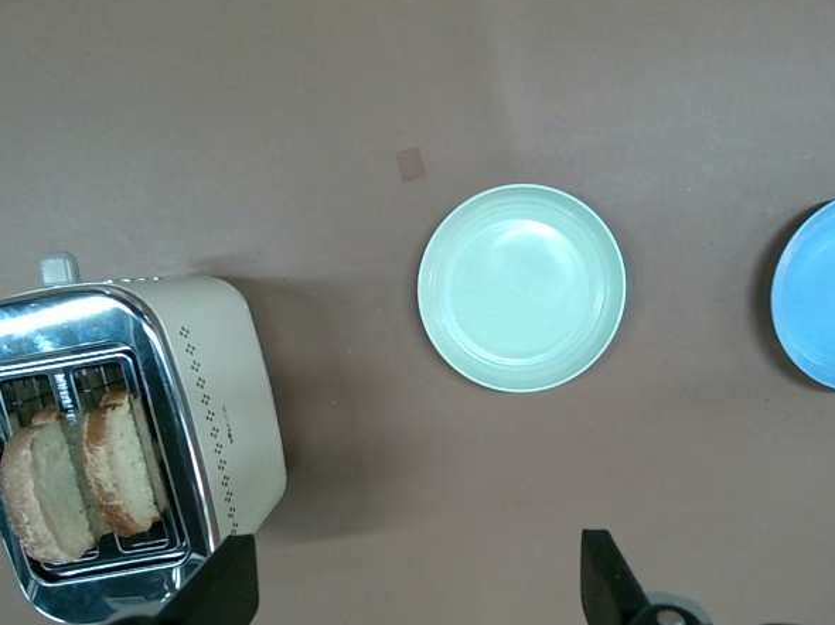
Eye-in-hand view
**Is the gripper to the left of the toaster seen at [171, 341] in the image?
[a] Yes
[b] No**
b

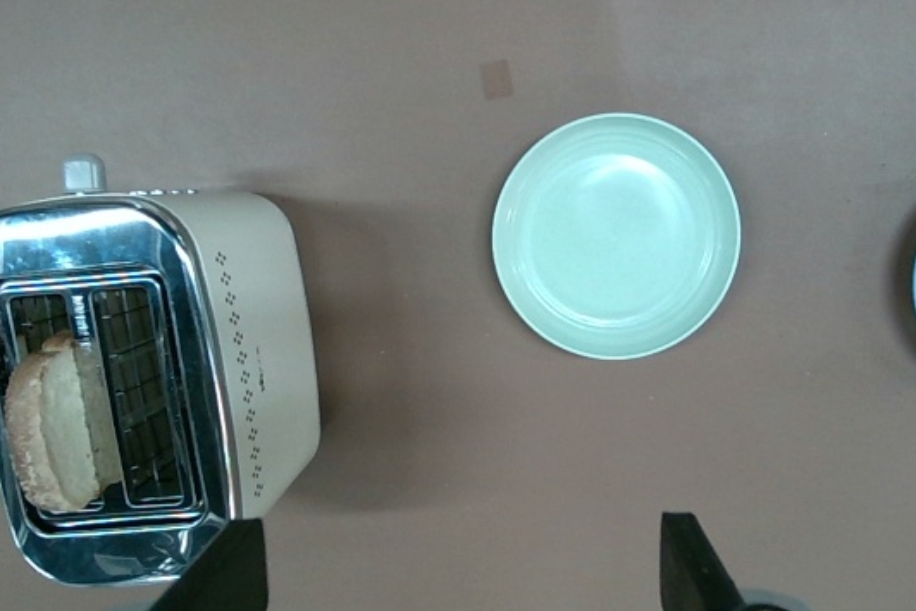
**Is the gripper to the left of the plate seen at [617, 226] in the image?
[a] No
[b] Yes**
b

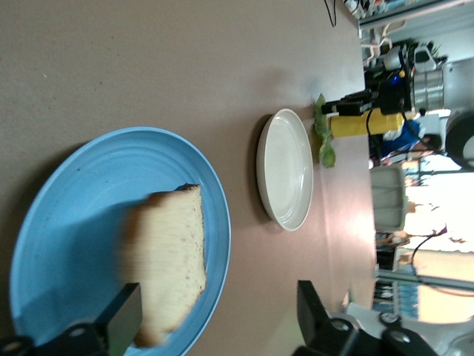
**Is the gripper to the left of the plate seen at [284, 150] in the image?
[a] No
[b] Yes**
b

